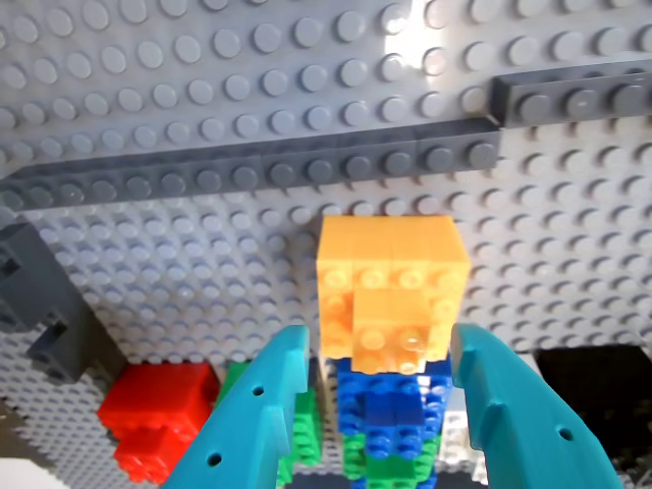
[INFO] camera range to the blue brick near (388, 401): 9.3cm.
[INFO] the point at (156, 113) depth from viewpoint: 7.4cm.
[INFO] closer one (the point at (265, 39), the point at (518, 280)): The point at (265, 39).
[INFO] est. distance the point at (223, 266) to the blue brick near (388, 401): 5.6cm.
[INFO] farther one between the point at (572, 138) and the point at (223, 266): The point at (223, 266).
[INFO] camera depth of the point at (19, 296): 9.1cm.
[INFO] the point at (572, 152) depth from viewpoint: 7.5cm.
